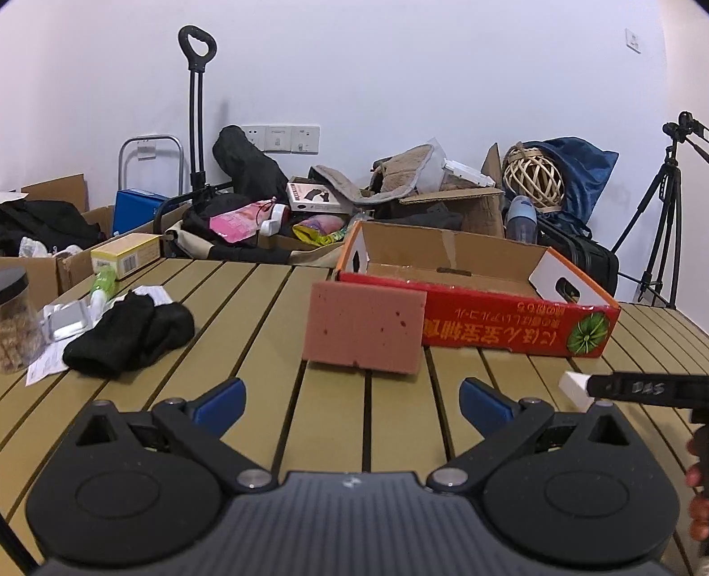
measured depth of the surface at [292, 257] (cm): 56
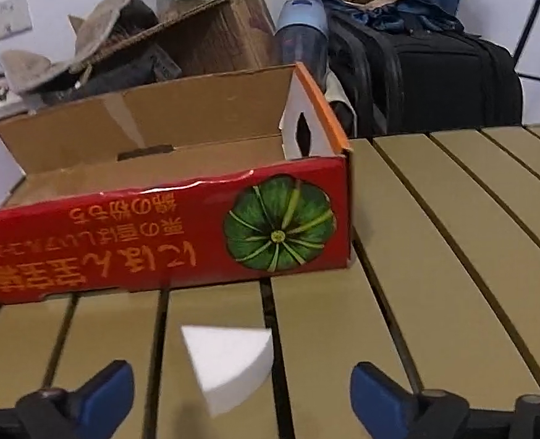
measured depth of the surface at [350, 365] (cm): 20
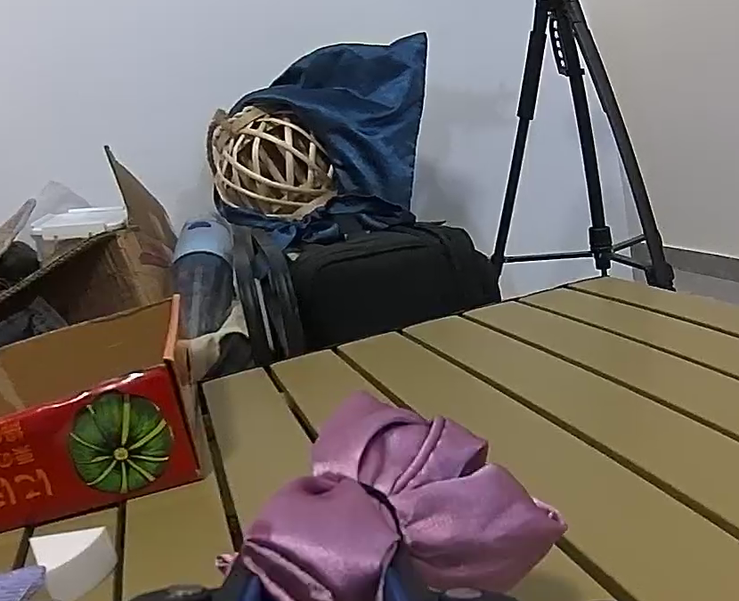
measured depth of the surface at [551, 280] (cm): 126
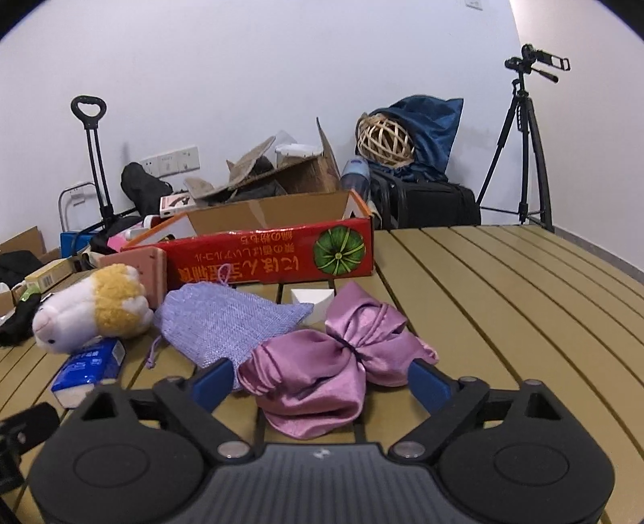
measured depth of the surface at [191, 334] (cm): 22
